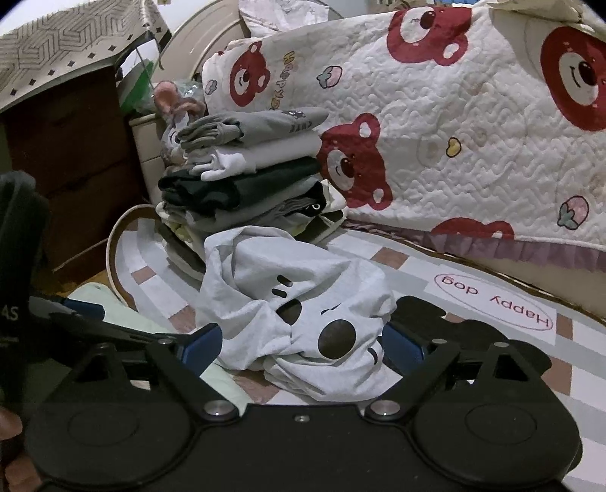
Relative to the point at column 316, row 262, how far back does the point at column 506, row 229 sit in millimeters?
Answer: 70
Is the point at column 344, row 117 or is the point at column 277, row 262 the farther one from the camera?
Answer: point at column 344, row 117
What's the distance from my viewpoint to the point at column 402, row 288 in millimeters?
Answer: 508
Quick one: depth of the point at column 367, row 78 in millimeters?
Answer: 525
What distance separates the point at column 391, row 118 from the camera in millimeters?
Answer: 526
